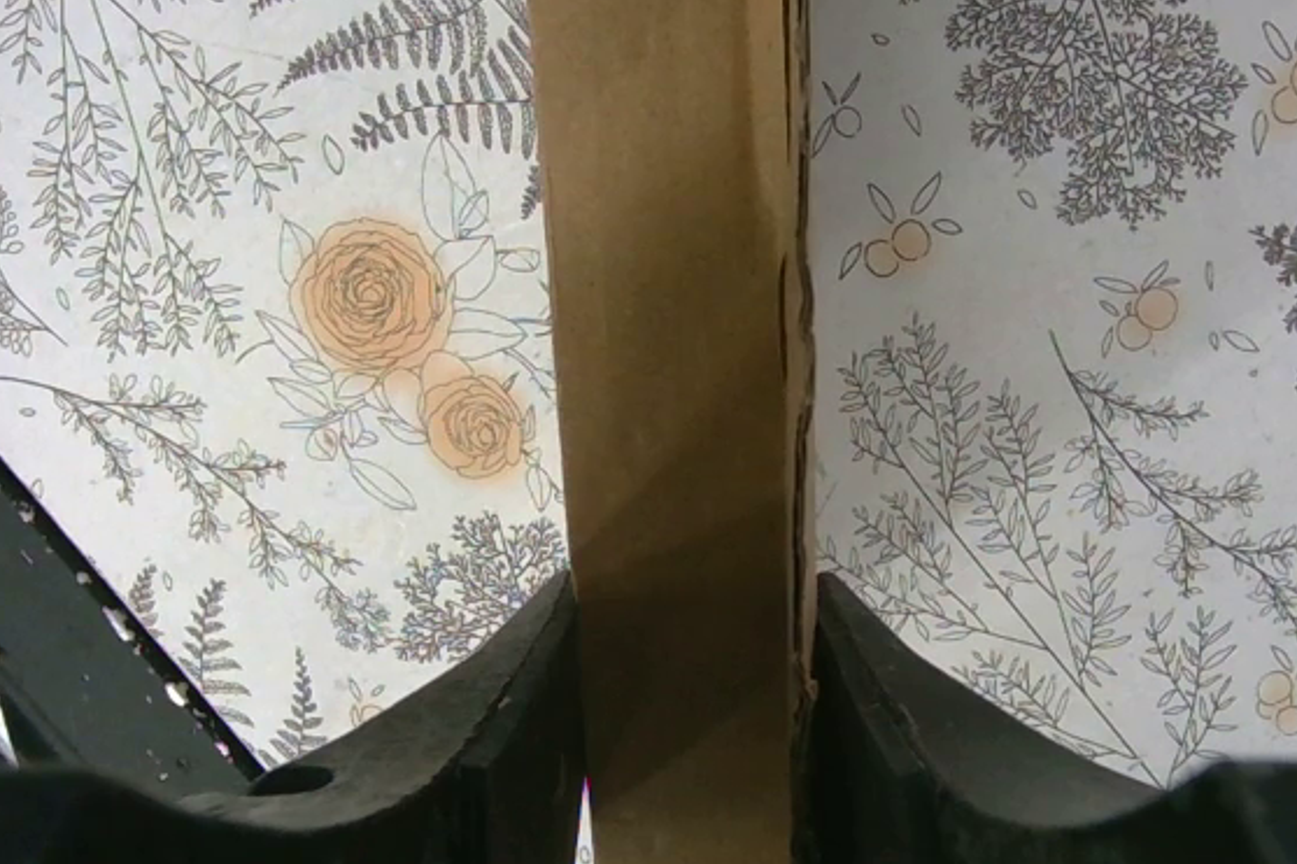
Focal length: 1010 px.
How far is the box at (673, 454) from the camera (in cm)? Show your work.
Real size ≈ 2.7 cm
Opposite edges: (565, 463), (790, 446)
Size in the image = √((790 - 565)² + (463 - 446)²) = 226 px
Distance = focal length × real size / size in the image = 1010 × 2.7 / 226 = 12.1 cm
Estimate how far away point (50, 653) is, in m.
0.29
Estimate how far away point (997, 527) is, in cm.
25.6
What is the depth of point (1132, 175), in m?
0.23
